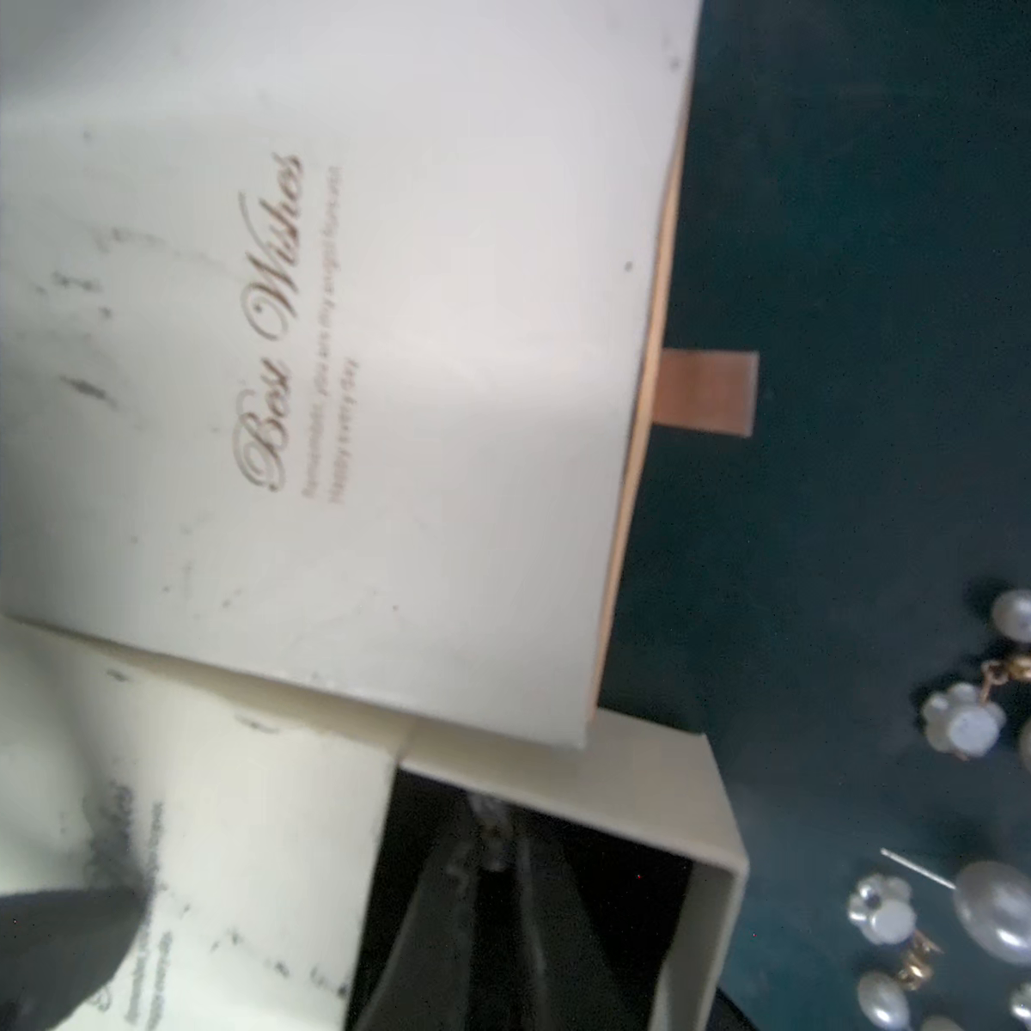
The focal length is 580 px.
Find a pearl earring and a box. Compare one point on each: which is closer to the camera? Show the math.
Pearl earring: at (1003, 907), depth ≈ 9.8 cm
Box: at (339, 212), depth ≈ 7.3 cm
Comparison: 7.3 < 9.8
Closer: box
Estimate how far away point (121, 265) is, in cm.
7.9
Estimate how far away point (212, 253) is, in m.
0.077
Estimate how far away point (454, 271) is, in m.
0.072
